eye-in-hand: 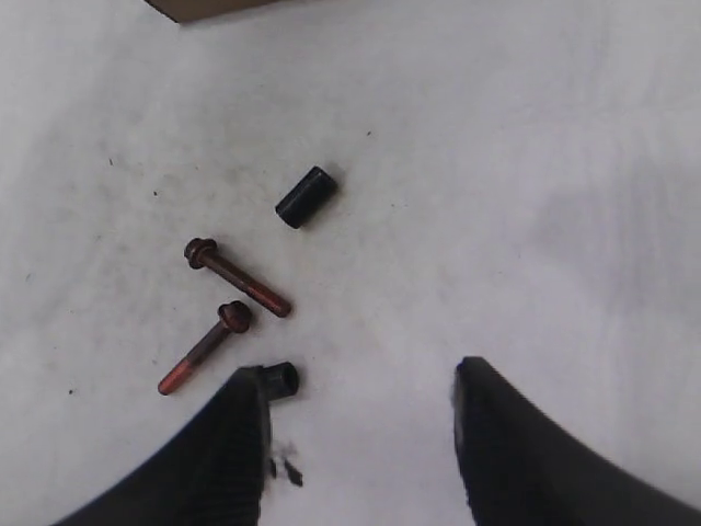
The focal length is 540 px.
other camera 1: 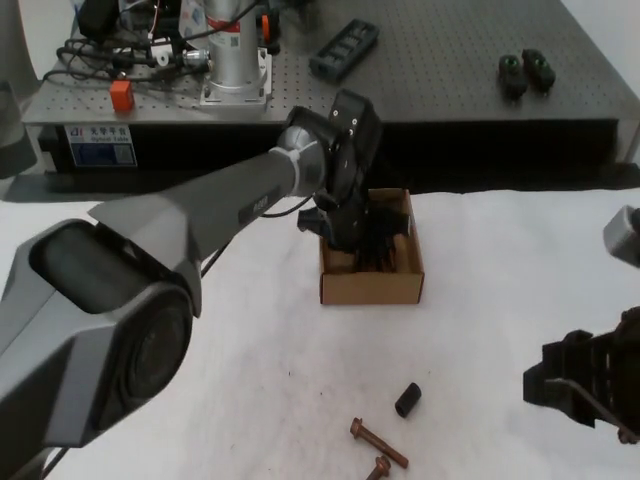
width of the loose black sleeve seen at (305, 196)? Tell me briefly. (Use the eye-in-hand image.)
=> Around 0.7 inches, I'd say.
